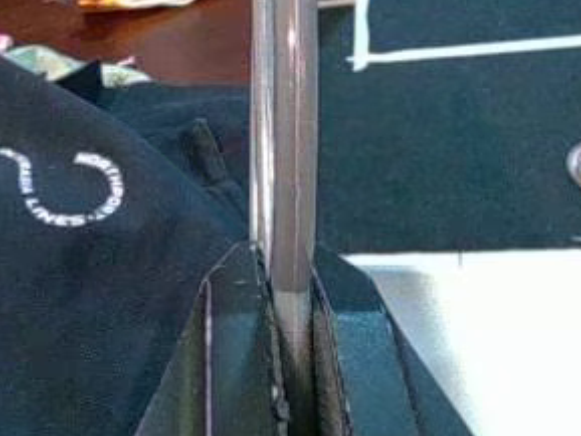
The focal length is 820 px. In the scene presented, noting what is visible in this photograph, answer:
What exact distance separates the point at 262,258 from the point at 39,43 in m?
0.50

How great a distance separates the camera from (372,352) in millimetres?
81

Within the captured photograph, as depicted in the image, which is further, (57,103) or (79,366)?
(57,103)

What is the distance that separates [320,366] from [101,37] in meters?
0.49

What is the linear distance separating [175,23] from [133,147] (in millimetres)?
264

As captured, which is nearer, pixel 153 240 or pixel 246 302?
pixel 246 302

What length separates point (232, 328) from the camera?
3.25 inches

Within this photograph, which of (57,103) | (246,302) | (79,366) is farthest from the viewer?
(57,103)

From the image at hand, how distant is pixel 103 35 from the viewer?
1.750 ft

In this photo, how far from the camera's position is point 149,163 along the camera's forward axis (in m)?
0.28

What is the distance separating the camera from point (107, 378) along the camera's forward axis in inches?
9.13

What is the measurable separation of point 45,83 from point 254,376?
24.9cm

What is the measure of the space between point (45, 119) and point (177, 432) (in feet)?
0.76

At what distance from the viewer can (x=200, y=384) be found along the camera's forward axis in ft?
0.25

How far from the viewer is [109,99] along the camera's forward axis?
1.478ft

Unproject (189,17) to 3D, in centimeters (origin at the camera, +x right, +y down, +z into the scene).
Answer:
(-6.7, -13.3, 52.6)

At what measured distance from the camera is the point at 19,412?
0.721ft

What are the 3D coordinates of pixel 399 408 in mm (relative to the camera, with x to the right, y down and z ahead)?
(10, 17, 76)

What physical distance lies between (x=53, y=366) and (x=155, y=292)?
0.04 m

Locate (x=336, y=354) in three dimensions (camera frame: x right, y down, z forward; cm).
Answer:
(0.4, 1.3, 8.1)

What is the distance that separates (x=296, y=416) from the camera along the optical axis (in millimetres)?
82

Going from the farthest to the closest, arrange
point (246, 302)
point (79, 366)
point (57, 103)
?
point (57, 103) → point (79, 366) → point (246, 302)

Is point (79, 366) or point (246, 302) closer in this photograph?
point (246, 302)
